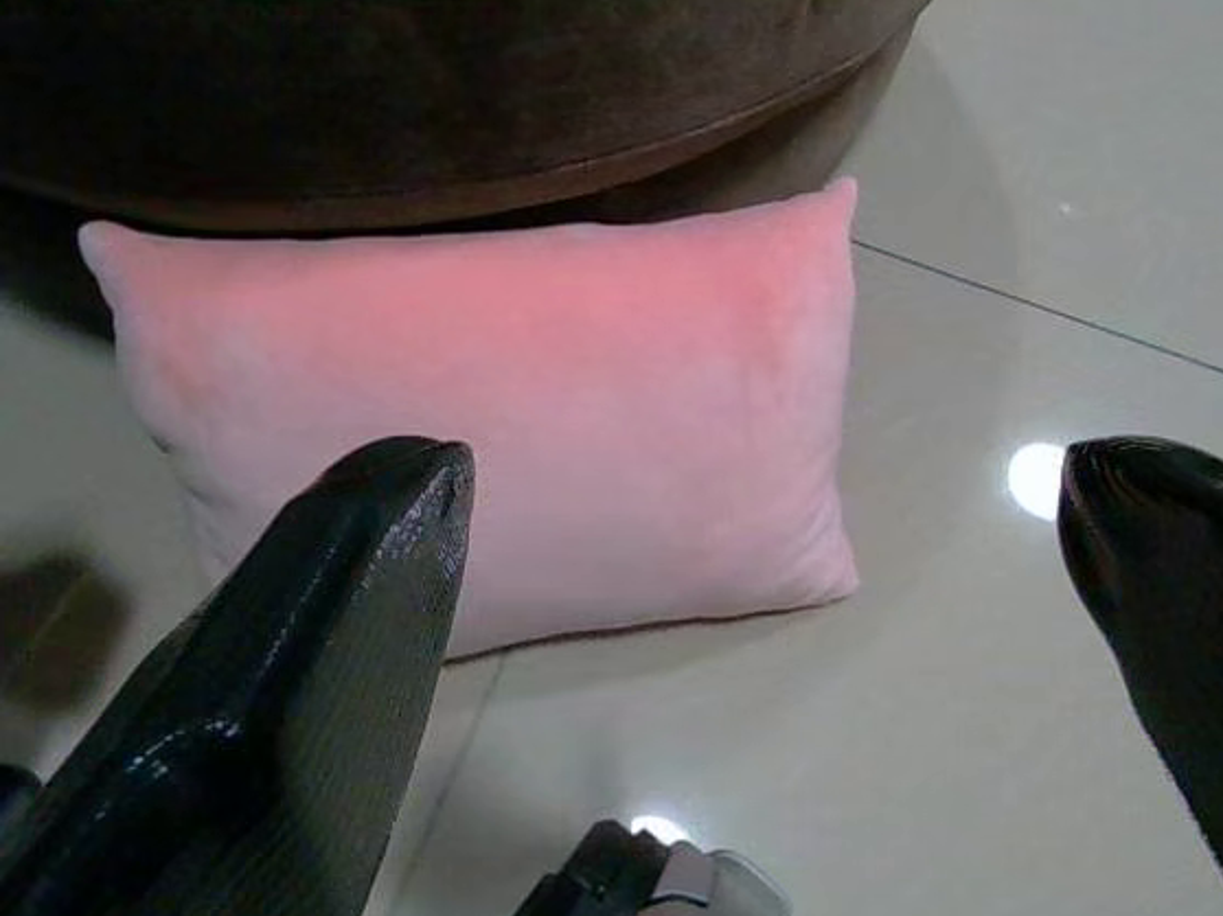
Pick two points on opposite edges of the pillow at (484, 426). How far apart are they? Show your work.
Physical size: about 34.5 cm
Edge pixels: (161, 446), (842, 406)
Size in pixels = sqrt((842 - 161)^2 + (446 - 406)^2) = 682 px
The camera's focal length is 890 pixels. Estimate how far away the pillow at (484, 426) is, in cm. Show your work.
Depth = focal length * physical size / size in pixels = 890 * 34.5 / 682 = 45.0 cm
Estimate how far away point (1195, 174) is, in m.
0.823
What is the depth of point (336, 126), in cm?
37.7
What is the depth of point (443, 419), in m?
0.427
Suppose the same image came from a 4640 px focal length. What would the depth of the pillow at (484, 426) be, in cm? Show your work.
Depth = focal length * physical size / size in pixels = 4640 * 34.5 / 682 = 234.7 cm
